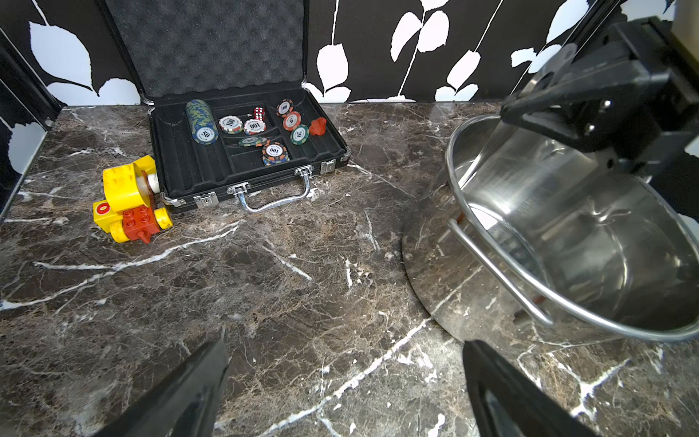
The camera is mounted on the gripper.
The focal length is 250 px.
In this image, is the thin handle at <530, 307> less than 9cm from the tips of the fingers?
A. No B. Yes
A.
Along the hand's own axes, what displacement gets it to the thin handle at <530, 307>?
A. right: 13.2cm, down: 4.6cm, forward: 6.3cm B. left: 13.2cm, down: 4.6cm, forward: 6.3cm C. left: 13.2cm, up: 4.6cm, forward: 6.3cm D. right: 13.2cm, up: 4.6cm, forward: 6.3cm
A.
